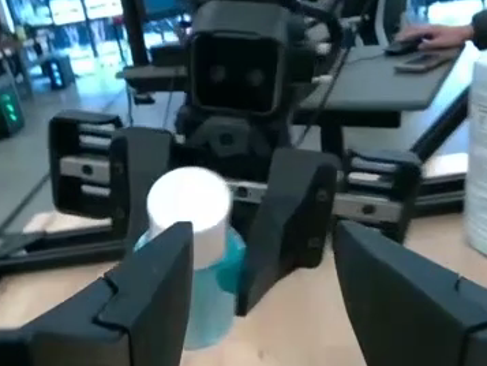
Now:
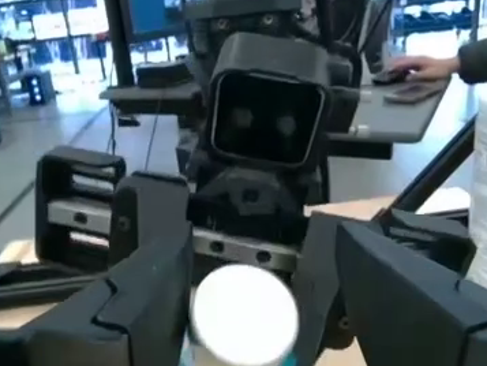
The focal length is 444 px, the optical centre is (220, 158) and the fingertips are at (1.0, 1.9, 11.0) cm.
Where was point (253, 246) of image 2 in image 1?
[232, 183]
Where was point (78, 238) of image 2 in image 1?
[89, 191]
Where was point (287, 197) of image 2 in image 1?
[260, 141]
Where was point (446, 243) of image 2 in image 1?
[401, 173]
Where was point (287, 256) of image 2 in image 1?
[260, 190]
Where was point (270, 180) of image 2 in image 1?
[242, 125]
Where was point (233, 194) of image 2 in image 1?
[212, 139]
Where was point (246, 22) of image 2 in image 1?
out of view
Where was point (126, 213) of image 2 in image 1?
[119, 159]
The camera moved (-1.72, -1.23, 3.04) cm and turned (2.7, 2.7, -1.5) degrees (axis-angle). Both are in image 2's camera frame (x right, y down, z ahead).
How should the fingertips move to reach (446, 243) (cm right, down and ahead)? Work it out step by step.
Same point in image 1: (401, 173)
Lens distortion: small
Corrected for the turn = (401, 173) rotated by (-2.7, -2.7, 1.5) degrees = (377, 198)
Disparity in x = 377 - 446 = -69 px
Pixels from centre = 377 - 220 = 157 px
Depth = (focal length * move right - pixels from centre * move ahead) / disparity = (444 * (-1.72) - 157 * 3.04) / (-69) = (-763.68 - 477.28) / (-69) = -1240.96 / (-69) = 18.0 cm
Right of the camera = (x - centre x) * depth / focal length = (446 - 220) * 18.0 / 444 = 9.2 cm
Down from the camera = (y - centre y) * depth / focal length = (243 - 158) * 18.0 / 444 = 3.4 cm
From the fingertips = (right, down, depth) - fingertips = (9.2, 3.4, 18.0) - (1.0, 1.9, 11.0) = (8.2, 1.5, 7.0) cm
Between the fingers? no
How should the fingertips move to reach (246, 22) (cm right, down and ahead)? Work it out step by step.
Same point in image 1: out of view, so can't triangulate
Depth by eye ~ 23.4 cm
Right of the camera = (x - centre x) * depth / focal length = (246 - 220) * 23.4 / 444 = 1.4 cm
Down from the camera = (y - centre y) * depth / focal length = (22 - 158) * 23.4 / 444 = -7.2 cm
From the fingertips = (right, down, depth) - fingertips = (1.4, -7.2, 23.4) - (1.0, 1.9, 11.0) = (0.4, -9.1, 12.4) cm
Between the fingers? no
